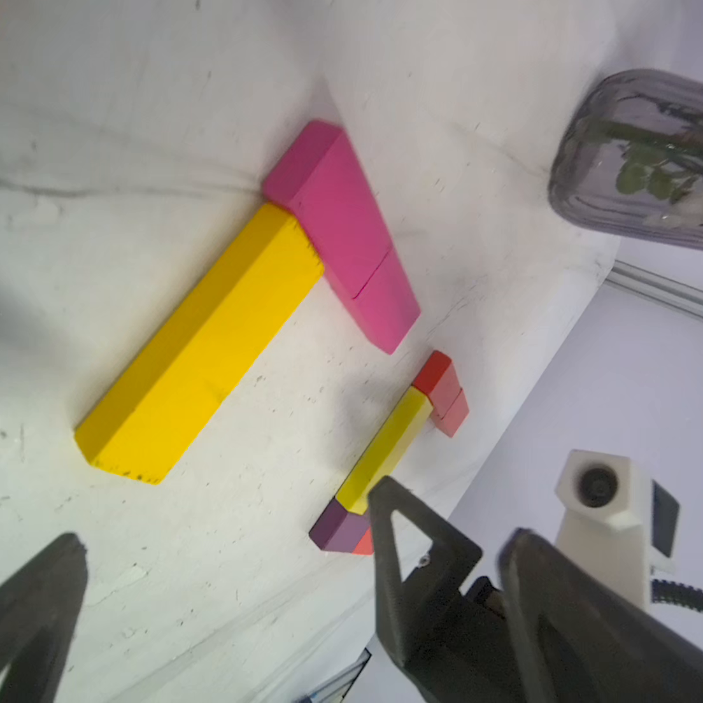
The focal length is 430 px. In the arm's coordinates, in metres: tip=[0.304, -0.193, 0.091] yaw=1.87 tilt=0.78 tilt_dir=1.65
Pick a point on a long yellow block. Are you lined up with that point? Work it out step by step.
Long yellow block: pixel (198, 343)
Spot straight below the gripper: (167, 405)
Error right in the picture: about 0.013 m
Error up in the picture: about 0.015 m
Picture right, in the arm's axes = (cos(yaw), sin(yaw)) = (cos(1.87), sin(1.87)) = (-0.295, 0.956)
Picture up, in the arm's axes = (-sin(yaw), cos(yaw)) = (-0.956, -0.295)
Move = error right * picture right + error up * picture up = 0.013 * (-0.295, 0.956) + 0.015 * (-0.956, -0.295) = (-0.018, 0.008) m
Goal = tip + move = (0.304, -0.193) + (-0.018, 0.008) = (0.286, -0.185) m
Length of the move = sqrt((-0.018)^2 + 0.008^2) = 0.01970 m
Lined up (within 0.02 m)? 0.01970 < 0.02, so yes
